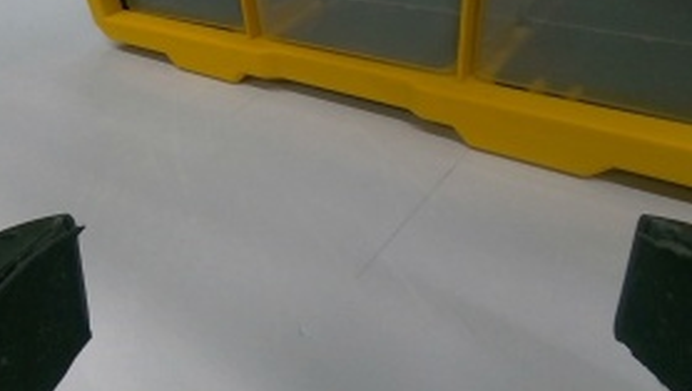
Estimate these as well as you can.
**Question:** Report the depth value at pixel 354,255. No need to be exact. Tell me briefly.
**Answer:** About 20 cm from the camera.

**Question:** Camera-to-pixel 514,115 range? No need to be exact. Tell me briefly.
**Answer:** Estimated at 22 cm.

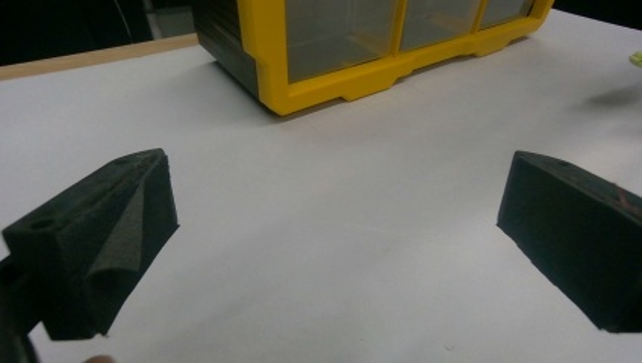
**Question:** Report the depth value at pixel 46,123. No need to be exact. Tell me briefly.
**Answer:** About 26 cm from the camera.

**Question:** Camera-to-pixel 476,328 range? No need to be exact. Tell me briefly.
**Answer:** Estimated at 15 cm.

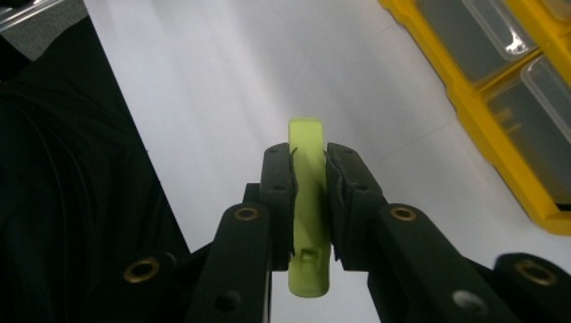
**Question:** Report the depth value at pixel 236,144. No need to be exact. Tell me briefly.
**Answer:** About 31 cm from the camera.

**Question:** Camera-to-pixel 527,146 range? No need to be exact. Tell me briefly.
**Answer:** Estimated at 24 cm.

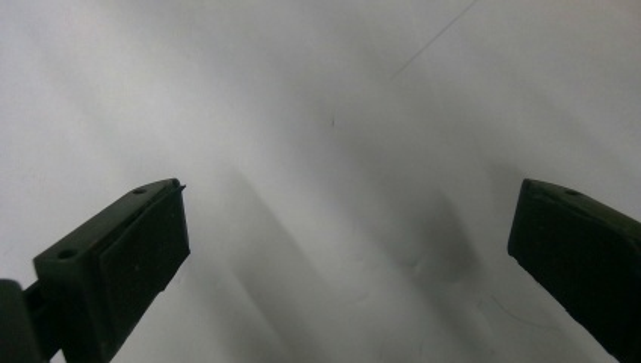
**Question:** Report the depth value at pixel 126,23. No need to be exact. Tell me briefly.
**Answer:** About 14 cm from the camera.

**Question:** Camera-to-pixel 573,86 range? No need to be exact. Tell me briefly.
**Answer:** Estimated at 12 cm.

